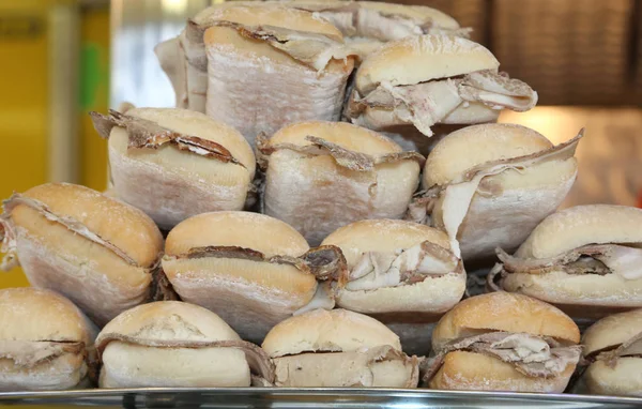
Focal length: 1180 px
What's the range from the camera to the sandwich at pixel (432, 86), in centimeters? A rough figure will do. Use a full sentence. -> The sandwich at pixel (432, 86) is at a depth of 80 cm.
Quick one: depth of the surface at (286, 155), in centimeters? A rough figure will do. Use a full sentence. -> The surface at (286, 155) has a depth from the camera of 78 cm.
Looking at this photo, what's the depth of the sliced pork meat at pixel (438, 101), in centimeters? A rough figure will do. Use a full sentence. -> The distance between the lens and the sliced pork meat at pixel (438, 101) is 80 cm.
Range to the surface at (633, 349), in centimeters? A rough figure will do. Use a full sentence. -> The range from the camera to the surface at (633, 349) is 72 cm.
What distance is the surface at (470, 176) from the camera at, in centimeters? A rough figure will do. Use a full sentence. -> Relative to the camera, the surface at (470, 176) sits at a depth of 76 cm.
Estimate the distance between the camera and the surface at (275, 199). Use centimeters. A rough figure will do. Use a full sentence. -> The depth at the surface at (275, 199) is 80 cm.
